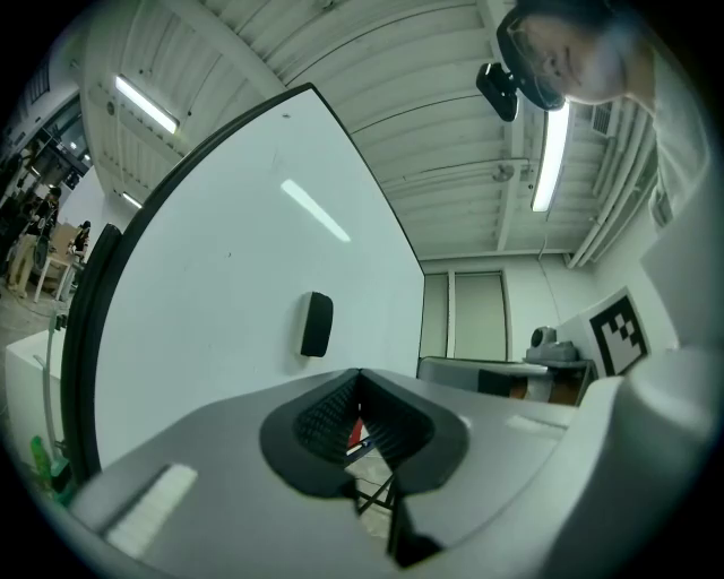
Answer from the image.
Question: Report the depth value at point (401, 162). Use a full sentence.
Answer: Point (401, 162) sits 1420 millimetres from the camera.

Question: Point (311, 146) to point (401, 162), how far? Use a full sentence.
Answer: From point (311, 146) to point (401, 162) it is 1530 millimetres.

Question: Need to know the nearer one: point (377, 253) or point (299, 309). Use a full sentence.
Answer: The nearer to the camera, of point (377, 253) and point (299, 309), is point (299, 309).

